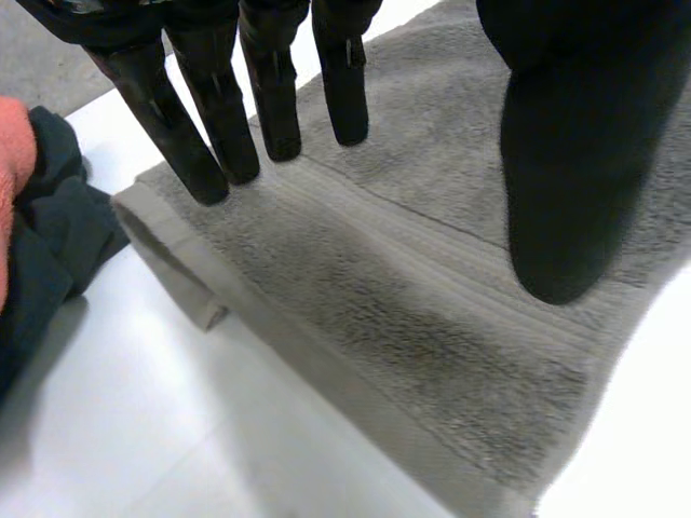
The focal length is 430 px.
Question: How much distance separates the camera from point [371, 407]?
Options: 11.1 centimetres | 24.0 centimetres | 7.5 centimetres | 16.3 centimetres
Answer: 16.3 centimetres

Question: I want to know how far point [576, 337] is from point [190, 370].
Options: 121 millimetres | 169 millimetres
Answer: 169 millimetres

